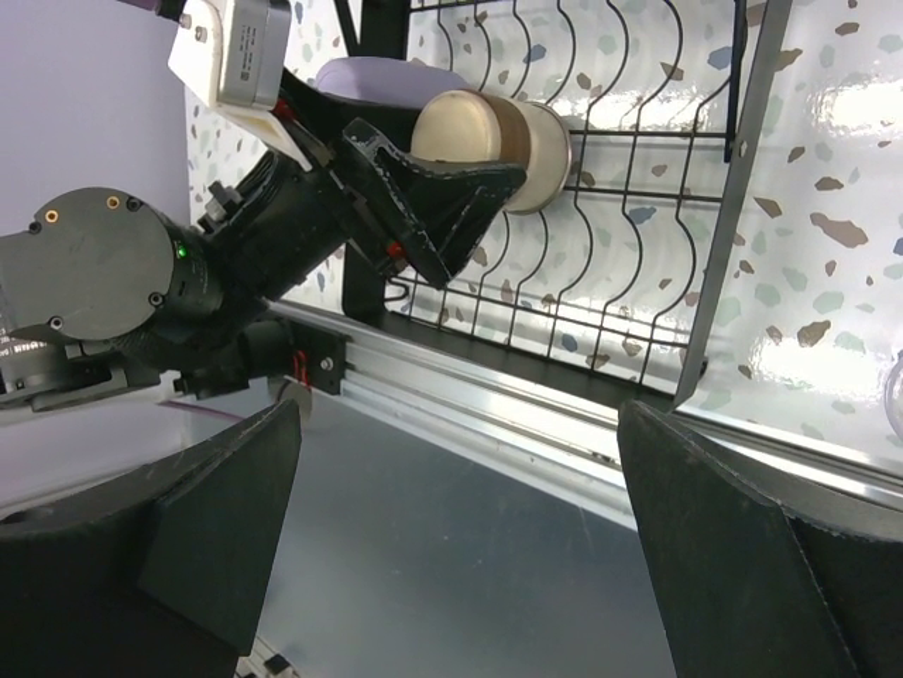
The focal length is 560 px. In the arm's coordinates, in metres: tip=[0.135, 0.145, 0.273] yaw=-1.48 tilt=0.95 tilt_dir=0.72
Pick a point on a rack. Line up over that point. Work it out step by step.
Rack: at (587, 297)
Where the gripper would land: (703, 332)
Offset right in the picture ≈ -0.097 m
Offset up in the picture ≈ 0.013 m
Picture right, in the arm's axes = (cos(yaw), sin(yaw)) = (cos(-1.48), sin(-1.48)) = (0.091, -0.996)
Picture up, in the arm's axes = (-sin(yaw), cos(yaw)) = (0.996, 0.091)
Move = offset right · picture right + offset up · picture up = -0.097 · (0.091, -0.996) + 0.013 · (0.996, 0.091) = (0.004, 0.098) m
New position = tip + move = (0.135, 0.145) + (0.004, 0.098) = (0.139, 0.243) m
Distance to move = √(0.004² + 0.098²) = 0.098 m
Lined up before moving (within 0.02 m)? 0.098 ≥ 0.02, so no
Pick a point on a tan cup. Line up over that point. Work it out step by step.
Tan cup: at (466, 126)
Where the gripper would land: (703, 332)
Offset right in the picture ≈ -0.120 m
Offset up in the picture ≈ 0.116 m
Picture right, in the arm's axes = (cos(yaw), sin(yaw)) = (cos(-1.48), sin(-1.48)) = (0.091, -0.996)
Picture up, in the arm's axes = (-sin(yaw), cos(yaw)) = (0.996, 0.091)
Move = offset right · picture right + offset up · picture up = -0.120 · (0.091, -0.996) + 0.116 · (0.996, 0.091) = (0.105, 0.130) m
New position = tip + move = (0.135, 0.145) + (0.105, 0.130) = (0.240, 0.275) m
Distance to move = √(0.105² + 0.130²) = 0.167 m
Lined up before moving (within 0.02 m)? 0.167 ≥ 0.02, so no
